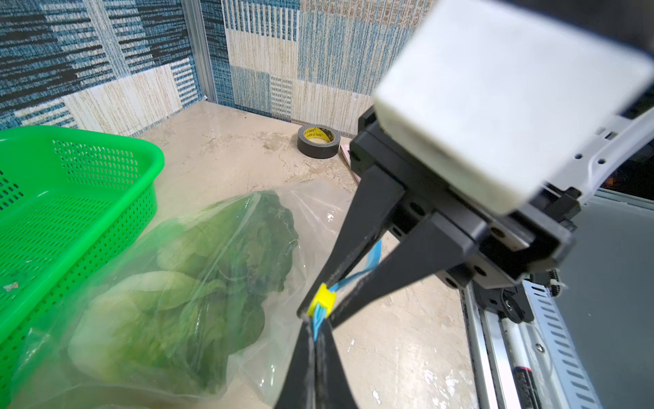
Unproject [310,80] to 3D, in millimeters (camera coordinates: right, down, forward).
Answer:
(-15, -295, 612)

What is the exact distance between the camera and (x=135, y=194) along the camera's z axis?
27.9 centimetres

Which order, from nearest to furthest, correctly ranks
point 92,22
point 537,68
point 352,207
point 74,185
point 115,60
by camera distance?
point 537,68
point 352,207
point 74,185
point 92,22
point 115,60

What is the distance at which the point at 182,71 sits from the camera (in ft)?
2.09

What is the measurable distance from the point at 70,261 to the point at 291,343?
22.4cm

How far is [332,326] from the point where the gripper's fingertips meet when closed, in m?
0.02

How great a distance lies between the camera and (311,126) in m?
0.59

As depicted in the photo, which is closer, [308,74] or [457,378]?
[457,378]

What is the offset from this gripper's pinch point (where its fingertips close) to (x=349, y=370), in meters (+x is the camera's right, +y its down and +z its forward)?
(0.037, 0.130, 0.161)

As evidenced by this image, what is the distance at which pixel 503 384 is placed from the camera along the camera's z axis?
10.33 inches

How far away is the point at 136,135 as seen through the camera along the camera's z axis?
1.781 ft

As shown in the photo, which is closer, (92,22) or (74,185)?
(74,185)

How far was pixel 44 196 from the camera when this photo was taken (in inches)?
14.50

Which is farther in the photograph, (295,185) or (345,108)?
(345,108)

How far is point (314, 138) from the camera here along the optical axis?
59.8cm

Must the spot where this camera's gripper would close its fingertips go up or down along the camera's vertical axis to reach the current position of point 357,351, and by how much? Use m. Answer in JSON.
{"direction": "down", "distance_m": 0.119}

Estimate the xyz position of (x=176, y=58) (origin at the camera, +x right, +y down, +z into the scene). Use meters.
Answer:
(-0.373, -0.351, 0.612)

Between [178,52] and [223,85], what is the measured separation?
0.434ft

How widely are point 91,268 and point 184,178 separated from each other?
229mm

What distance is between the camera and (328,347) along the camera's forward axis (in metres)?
0.08

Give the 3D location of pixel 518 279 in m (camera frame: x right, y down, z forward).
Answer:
(0.093, 0.035, 0.105)

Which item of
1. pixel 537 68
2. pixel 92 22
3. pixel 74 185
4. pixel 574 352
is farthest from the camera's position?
pixel 92 22

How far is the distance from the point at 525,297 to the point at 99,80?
0.83 m

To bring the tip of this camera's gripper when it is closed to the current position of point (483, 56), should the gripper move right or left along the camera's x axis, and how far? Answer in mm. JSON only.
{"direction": "right", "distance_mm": 32}

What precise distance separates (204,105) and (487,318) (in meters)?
0.80

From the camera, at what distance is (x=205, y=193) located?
425mm

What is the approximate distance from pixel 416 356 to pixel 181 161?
522 millimetres
